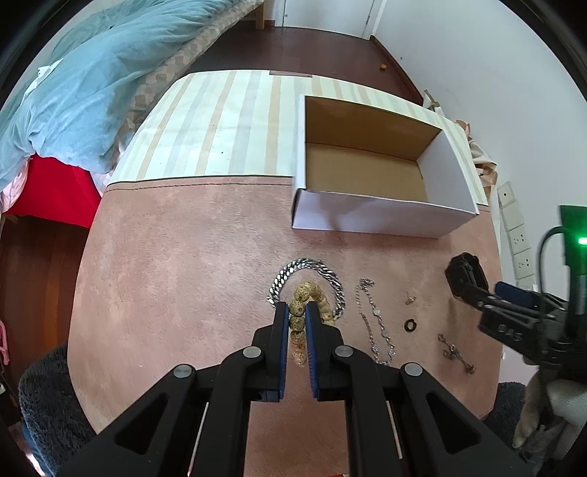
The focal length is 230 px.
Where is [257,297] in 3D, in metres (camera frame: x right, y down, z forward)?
(-0.033, 0.043, 0.194)

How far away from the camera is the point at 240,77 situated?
295 mm

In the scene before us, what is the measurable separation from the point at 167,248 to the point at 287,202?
0.130 meters

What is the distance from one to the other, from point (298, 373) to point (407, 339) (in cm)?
11.3

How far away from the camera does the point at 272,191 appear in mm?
228

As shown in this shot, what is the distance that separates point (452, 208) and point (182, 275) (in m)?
0.254

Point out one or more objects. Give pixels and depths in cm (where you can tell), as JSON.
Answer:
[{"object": "open white cardboard box", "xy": [371, 217], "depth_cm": 18.8}, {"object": "chunky silver metal chain", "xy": [312, 265]}, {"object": "speckled tan wooden bead bracelet", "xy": [298, 323]}, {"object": "pink suede-like cloth mat", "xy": [176, 279], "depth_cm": 19.0}]

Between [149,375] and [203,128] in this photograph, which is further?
[203,128]

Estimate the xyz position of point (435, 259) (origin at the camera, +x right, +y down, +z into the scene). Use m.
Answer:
(0.163, 0.013, 0.225)

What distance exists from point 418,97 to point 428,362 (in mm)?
1498

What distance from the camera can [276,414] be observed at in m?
0.161

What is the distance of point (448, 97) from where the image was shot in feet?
2.510

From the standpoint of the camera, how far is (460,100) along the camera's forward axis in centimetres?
68.3

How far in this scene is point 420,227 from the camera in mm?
204

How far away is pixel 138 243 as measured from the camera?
19.5 cm

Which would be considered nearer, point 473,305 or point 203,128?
point 473,305

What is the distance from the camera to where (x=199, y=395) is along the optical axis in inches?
2.29

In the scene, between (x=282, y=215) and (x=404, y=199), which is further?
(x=404, y=199)
